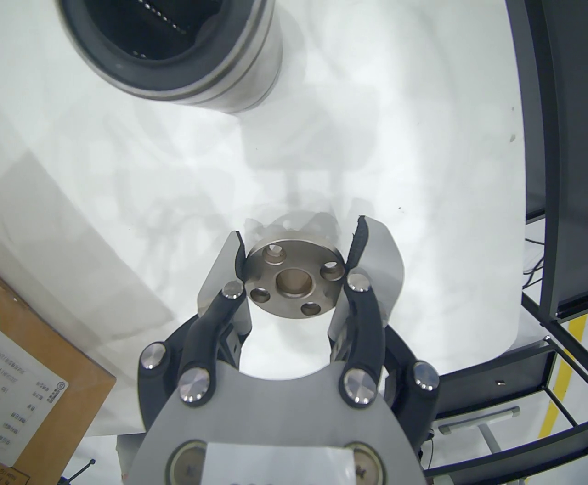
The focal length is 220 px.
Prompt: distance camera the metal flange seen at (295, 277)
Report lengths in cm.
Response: about 11.5cm

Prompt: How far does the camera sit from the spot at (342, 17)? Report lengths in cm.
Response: about 9.4cm

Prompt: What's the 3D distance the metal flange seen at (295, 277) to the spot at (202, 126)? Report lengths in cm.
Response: about 9.6cm

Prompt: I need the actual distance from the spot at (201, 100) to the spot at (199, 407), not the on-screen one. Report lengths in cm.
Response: about 8.1cm

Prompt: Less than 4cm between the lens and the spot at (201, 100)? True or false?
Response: false

